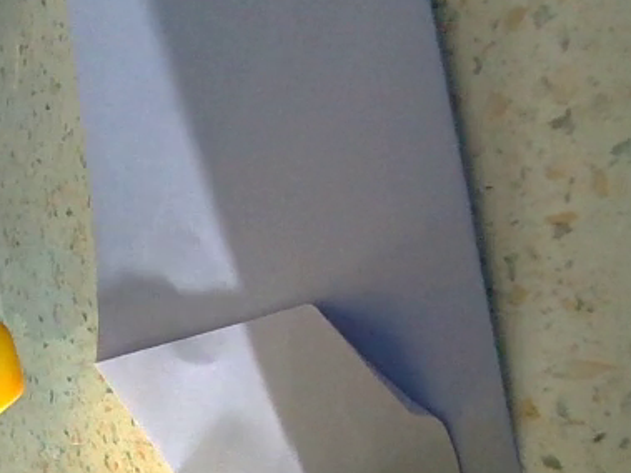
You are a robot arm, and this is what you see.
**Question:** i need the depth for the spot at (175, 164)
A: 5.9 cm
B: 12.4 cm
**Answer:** B

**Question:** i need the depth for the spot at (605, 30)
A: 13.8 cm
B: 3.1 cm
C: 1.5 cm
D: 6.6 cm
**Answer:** D

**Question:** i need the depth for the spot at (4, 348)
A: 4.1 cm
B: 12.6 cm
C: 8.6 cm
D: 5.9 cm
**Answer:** B

